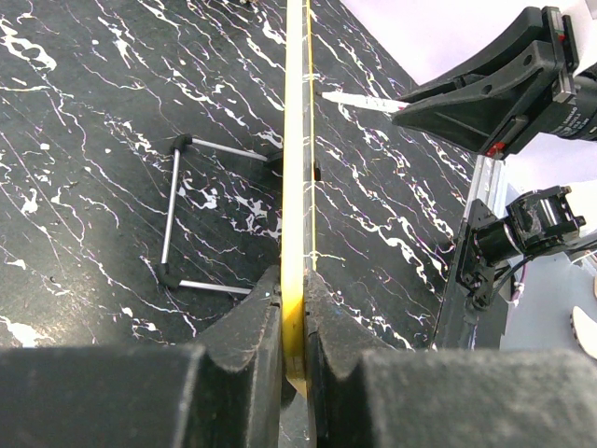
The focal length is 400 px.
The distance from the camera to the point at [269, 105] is 19.9 inches.
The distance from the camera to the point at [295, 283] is 4.6 inches.
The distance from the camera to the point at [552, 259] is 31.5 inches.
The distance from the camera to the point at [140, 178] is 14.4 inches.
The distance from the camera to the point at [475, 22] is 27.4 inches.
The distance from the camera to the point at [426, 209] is 24.1 inches.
